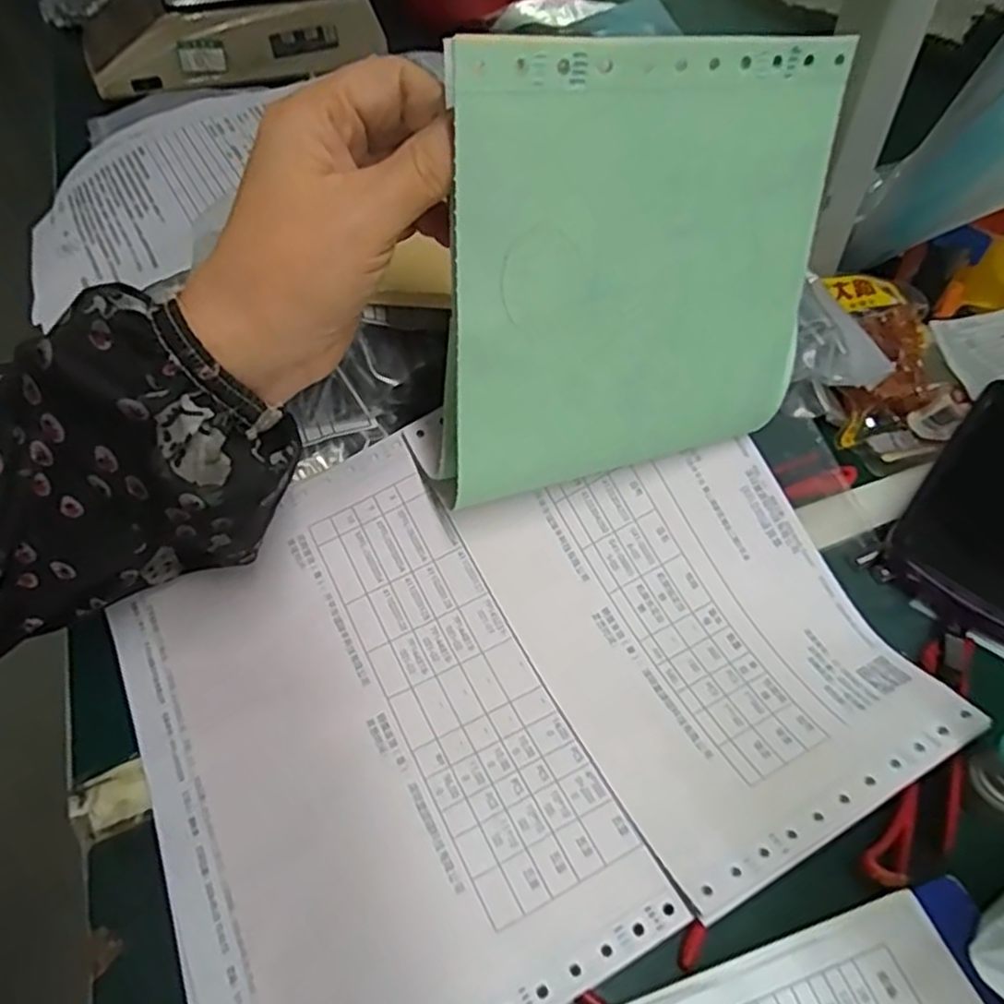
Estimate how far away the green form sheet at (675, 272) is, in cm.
26.4
